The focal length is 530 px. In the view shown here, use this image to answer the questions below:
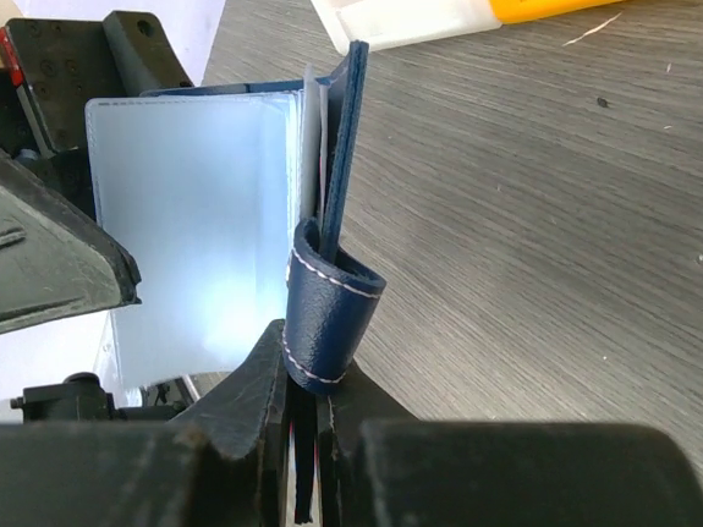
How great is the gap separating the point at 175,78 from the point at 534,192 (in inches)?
6.75

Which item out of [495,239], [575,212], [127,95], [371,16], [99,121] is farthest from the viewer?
[371,16]

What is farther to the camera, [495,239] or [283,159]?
[495,239]

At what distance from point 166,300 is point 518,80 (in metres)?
0.212

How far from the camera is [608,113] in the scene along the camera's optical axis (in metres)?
0.239

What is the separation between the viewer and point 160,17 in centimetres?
57.4

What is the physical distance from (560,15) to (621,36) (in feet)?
0.114

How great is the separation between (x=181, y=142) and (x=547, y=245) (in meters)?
0.179

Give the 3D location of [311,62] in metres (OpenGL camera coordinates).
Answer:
(-0.032, 0.158, -0.417)

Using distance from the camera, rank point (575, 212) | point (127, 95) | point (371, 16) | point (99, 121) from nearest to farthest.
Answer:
point (99, 121), point (127, 95), point (575, 212), point (371, 16)

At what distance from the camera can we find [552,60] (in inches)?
10.30

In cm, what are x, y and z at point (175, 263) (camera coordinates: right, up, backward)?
(-5.1, 0.0, -15.0)

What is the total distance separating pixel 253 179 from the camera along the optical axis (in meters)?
0.144

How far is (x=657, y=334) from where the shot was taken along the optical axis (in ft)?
0.700

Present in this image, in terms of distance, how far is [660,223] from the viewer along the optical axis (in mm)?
217

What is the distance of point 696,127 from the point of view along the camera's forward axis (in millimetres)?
212

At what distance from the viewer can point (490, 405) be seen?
0.868ft

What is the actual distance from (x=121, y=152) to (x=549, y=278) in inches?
7.59

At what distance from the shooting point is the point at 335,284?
0.082 metres

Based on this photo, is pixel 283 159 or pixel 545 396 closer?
pixel 283 159

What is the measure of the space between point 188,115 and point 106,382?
67.1 cm

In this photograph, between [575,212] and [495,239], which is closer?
[575,212]

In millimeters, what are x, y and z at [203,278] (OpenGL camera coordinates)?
(-44, -4, -153)
